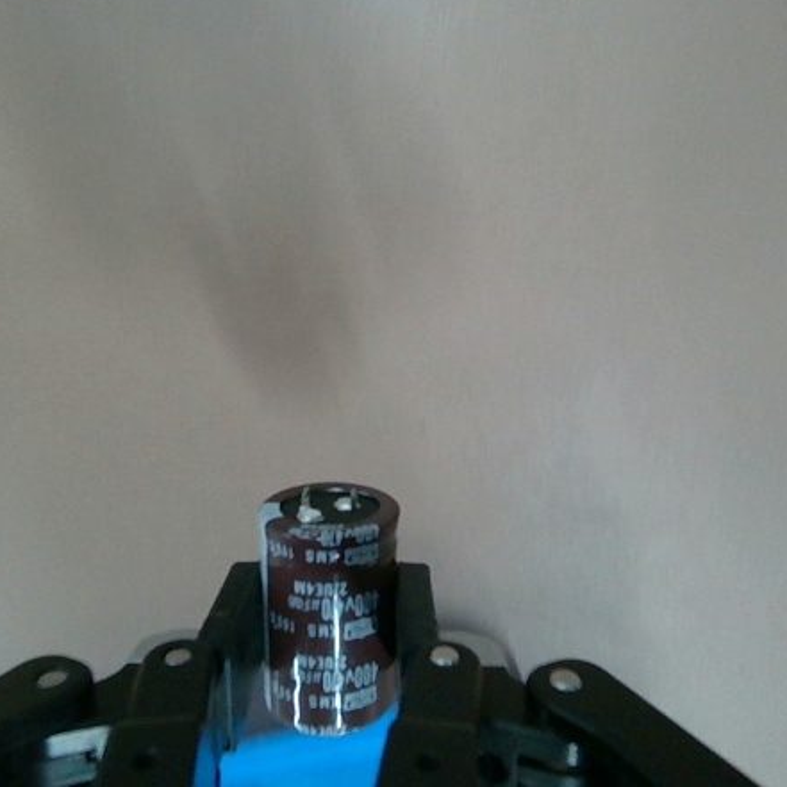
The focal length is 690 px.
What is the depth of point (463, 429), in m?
0.250
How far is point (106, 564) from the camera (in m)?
0.276
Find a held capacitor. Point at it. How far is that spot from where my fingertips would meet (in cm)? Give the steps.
Where the fingertips would meet: pixel (328, 627), depth: about 16.4 cm
Held capacitor: pixel (325, 600), depth: about 13.9 cm
Forward = object depth - fingertip depth = 13.9 - 16.4 = -2.5 cm
Right of the fingertips: about 0.1 cm
Down from the fingertips: about -1.5 cm
Straight-line distance = sqrt(forward^2 + right^2 + down^2) = sqrt((-2.5)^2 + 0.1^2 + (-1.5)^2) = 2.9 cm
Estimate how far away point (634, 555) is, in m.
0.255
